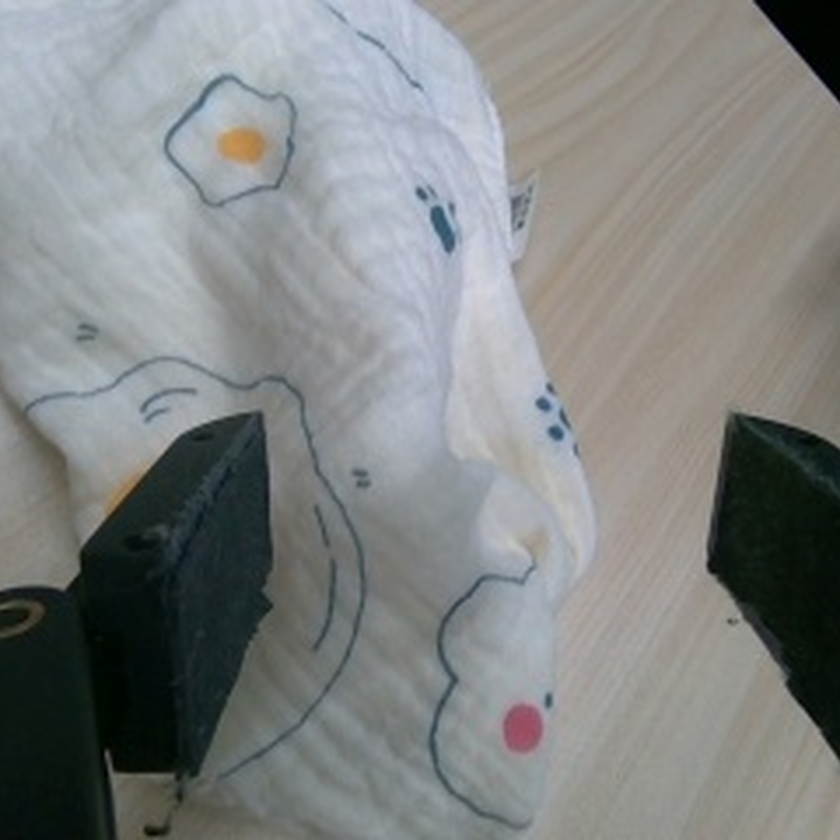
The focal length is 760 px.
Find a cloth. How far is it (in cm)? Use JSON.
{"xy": [218, 162], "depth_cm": 14.9}
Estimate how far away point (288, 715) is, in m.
0.123
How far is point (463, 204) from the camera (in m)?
0.169
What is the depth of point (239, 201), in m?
0.147
